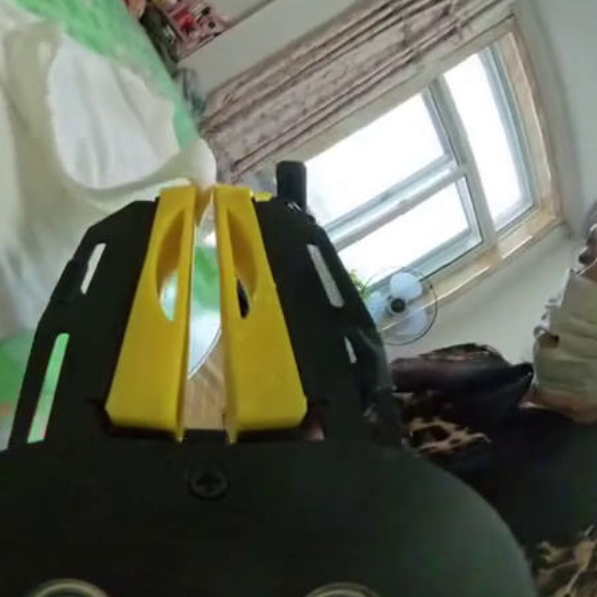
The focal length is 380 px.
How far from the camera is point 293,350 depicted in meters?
0.080

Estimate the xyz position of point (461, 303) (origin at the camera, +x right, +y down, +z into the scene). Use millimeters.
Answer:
(1449, 100, 3328)

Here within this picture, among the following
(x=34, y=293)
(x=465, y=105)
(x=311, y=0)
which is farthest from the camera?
(x=465, y=105)

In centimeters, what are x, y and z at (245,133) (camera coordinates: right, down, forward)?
(-27.4, -92.4, 197.3)

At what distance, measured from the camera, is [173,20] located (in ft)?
5.449

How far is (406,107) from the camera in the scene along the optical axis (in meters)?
2.578

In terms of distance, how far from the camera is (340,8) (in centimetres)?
179.3

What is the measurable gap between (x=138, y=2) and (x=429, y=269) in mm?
3043

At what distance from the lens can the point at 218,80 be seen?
1908mm

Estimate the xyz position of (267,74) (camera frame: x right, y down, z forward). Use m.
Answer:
(-0.124, -1.218, 1.829)

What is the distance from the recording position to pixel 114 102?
0.327m

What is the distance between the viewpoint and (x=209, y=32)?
5.802ft

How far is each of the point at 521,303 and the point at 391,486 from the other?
3556mm

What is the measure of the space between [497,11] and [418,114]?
3.201ft

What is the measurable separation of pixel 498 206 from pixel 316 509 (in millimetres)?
3754

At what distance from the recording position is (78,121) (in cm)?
24.1

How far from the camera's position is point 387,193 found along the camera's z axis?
3007mm

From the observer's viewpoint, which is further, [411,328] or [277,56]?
[411,328]

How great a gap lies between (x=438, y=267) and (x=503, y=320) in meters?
0.742

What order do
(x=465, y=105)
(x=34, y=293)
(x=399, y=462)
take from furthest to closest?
(x=465, y=105) → (x=34, y=293) → (x=399, y=462)

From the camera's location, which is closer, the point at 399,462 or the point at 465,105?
the point at 399,462

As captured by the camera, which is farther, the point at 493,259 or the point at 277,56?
the point at 493,259

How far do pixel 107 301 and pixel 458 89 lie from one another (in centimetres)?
311.6
